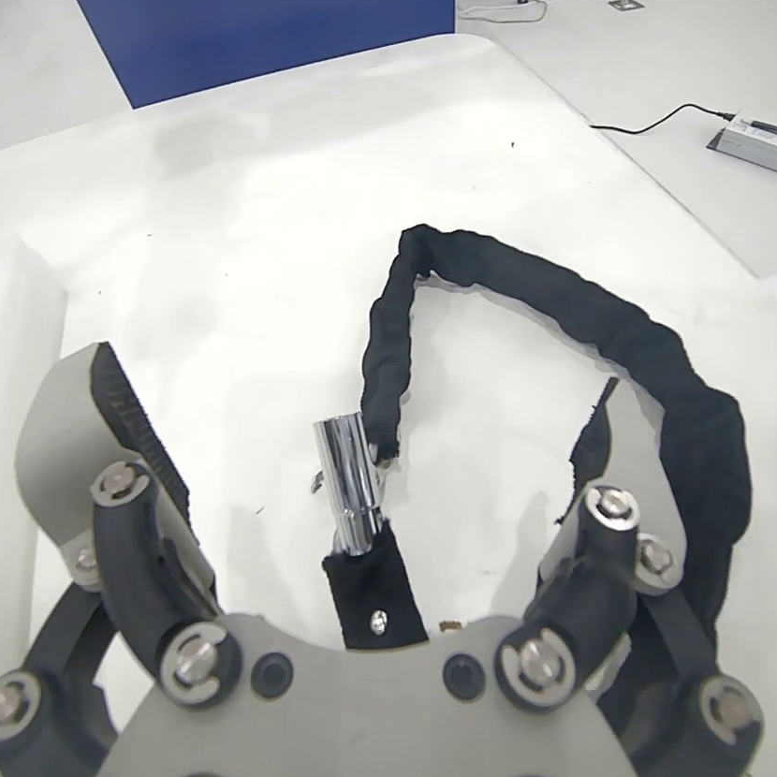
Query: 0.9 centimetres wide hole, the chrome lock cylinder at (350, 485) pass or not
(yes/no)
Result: No
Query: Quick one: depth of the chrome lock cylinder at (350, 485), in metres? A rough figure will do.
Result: 0.16 metres
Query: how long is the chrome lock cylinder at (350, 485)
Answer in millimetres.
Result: 50 millimetres
